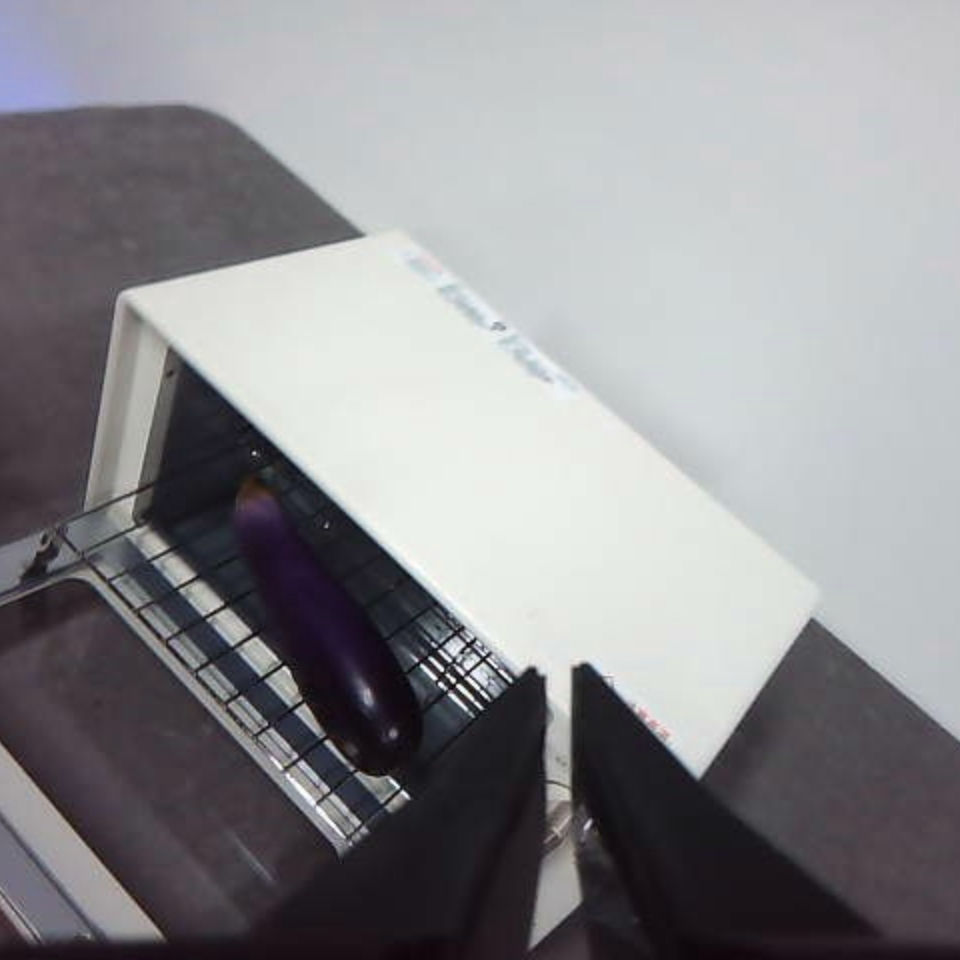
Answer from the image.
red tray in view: N
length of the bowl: Not in frame
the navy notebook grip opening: No navy notebook visible
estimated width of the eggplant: 0.049 m
